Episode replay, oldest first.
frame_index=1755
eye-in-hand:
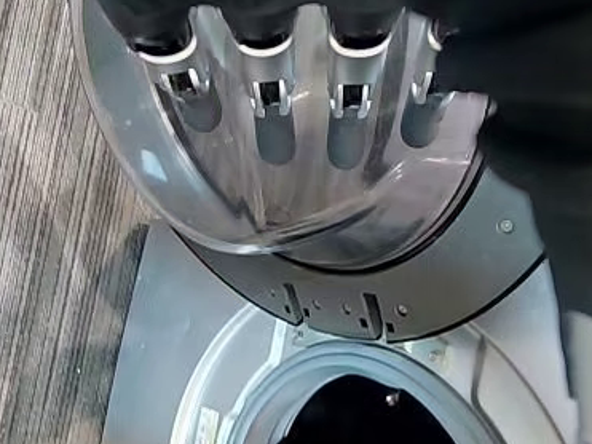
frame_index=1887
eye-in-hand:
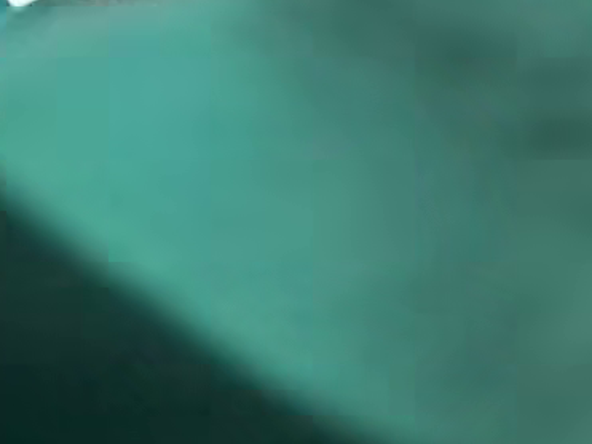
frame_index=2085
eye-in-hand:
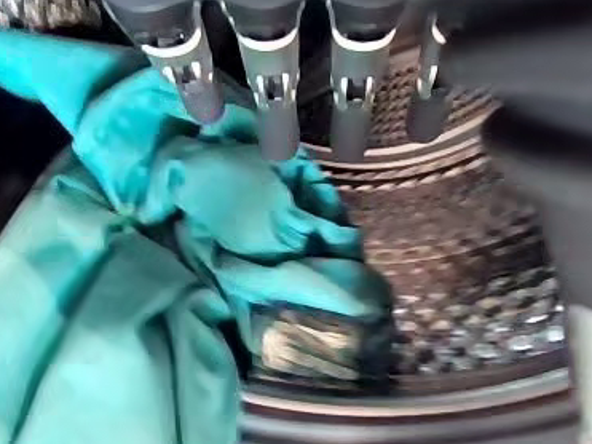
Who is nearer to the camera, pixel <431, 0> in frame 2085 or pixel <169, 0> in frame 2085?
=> Of pixel <431, 0> in frame 2085 and pixel <169, 0> in frame 2085, the camera is closer to pixel <431, 0> in frame 2085.
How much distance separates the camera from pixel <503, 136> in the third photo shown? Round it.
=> The distance between the camera and pixel <503, 136> in the third photo shown comes out to 3 inches.
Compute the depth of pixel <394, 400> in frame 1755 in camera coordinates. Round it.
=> The z-distance from the camera to pixel <394, 400> in frame 1755 is 17 inches.
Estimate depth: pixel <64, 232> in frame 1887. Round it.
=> The camera sees pixel <64, 232> in frame 1887 at a depth of 2 inches.
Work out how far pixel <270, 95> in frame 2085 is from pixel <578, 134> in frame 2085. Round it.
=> From pixel <270, 95> in frame 2085 to pixel <578, 134> in frame 2085 it is 4 inches.
